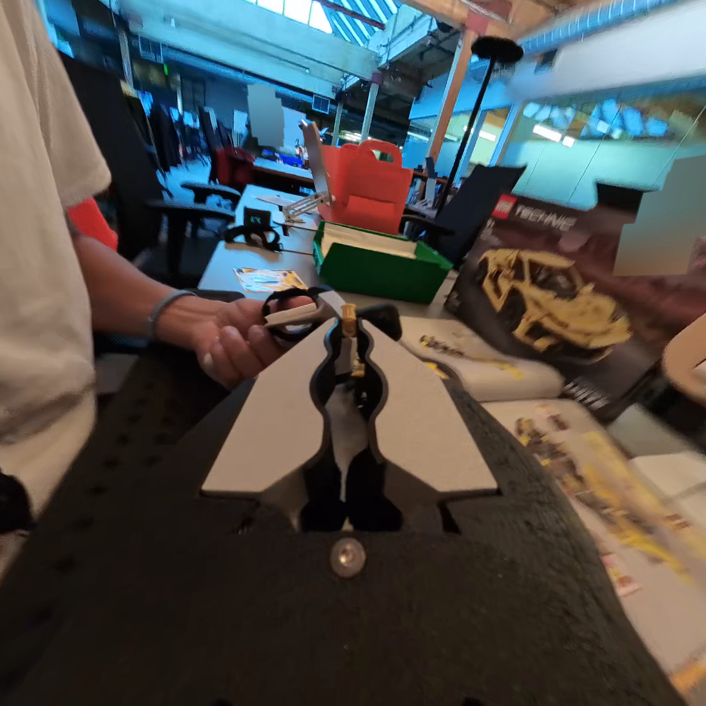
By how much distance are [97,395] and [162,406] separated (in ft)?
0.32

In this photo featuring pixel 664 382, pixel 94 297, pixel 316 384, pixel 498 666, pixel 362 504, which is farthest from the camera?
pixel 664 382

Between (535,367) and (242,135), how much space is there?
4.61 m

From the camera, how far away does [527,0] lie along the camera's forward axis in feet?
13.58

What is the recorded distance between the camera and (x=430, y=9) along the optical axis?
4.01 metres

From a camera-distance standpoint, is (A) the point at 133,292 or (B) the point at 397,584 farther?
(A) the point at 133,292

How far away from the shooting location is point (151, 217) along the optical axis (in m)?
1.05

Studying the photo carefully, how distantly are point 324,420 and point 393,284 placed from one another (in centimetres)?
61.4

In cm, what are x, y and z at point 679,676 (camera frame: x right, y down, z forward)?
(22.5, 22.3, 20.4)

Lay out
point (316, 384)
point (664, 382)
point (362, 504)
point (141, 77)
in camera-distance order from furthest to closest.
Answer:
point (141, 77), point (664, 382), point (362, 504), point (316, 384)

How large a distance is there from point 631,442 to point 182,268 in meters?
1.22

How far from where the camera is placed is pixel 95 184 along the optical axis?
0.30m

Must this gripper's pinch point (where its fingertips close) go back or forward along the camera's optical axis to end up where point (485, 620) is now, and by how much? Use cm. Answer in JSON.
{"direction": "back", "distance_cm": 11.0}

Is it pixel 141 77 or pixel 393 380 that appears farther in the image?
pixel 141 77

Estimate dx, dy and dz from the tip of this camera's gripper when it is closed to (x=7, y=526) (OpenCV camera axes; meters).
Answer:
(-0.191, 0.111, 0.012)

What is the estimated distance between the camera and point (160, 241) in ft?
3.65

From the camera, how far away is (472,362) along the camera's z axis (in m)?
0.44

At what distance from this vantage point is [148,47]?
15.565 feet

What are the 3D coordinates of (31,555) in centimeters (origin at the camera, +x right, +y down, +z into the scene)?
(-17.3, 10.9, 15.9)

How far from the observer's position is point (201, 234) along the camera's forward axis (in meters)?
1.38

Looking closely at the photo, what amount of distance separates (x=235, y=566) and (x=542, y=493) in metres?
0.06

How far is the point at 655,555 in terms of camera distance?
0.28 m

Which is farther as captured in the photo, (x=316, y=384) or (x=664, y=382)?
(x=664, y=382)

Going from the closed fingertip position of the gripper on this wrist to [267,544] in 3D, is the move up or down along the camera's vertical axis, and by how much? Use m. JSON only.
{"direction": "down", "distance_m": 0.048}

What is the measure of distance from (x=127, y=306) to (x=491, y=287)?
0.60 meters

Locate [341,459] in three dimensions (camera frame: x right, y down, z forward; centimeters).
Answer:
(-1.2, 10.3, 28.6)

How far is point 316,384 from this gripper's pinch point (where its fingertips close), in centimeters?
6.5
